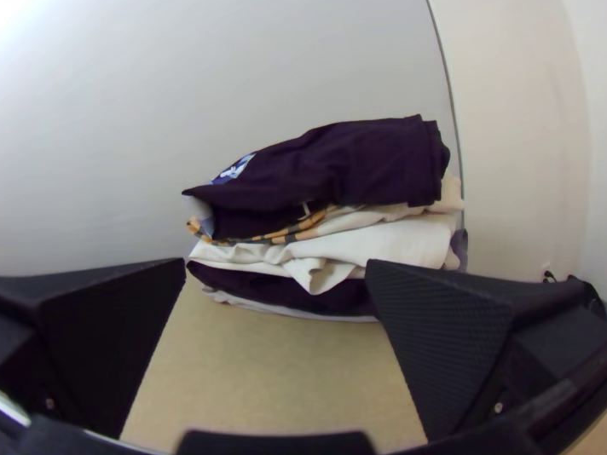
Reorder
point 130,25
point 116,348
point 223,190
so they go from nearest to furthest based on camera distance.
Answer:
point 116,348
point 223,190
point 130,25

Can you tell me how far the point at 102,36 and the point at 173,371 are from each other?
0.76 m

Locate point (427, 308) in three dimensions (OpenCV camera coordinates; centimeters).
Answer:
(3.4, 2.2, 7.2)

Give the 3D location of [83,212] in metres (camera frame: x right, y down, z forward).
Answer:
(-0.561, -0.021, 0.600)

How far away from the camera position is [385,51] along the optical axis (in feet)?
2.02

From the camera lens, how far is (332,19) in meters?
0.57

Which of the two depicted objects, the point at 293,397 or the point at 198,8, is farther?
the point at 198,8

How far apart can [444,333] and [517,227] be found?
77.8cm

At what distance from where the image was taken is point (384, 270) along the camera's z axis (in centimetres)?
9.8

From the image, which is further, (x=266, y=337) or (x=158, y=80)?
(x=158, y=80)

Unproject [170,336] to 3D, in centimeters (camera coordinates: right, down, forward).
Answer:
(-16.6, 14.5, 33.0)

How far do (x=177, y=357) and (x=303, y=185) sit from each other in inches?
9.44

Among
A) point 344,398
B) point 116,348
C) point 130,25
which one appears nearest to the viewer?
point 116,348

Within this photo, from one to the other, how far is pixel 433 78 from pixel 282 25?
41.8 centimetres

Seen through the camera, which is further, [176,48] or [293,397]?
[176,48]

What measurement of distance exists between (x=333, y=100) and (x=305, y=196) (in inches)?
17.53

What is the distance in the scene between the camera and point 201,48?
21.55 inches

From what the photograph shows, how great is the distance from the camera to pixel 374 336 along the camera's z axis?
0.949 feet

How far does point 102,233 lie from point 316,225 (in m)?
0.61

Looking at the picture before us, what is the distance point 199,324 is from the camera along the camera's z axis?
35.6 centimetres

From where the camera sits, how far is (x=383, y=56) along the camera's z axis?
0.62 m

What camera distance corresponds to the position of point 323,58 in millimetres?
600

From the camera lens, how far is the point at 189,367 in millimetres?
275
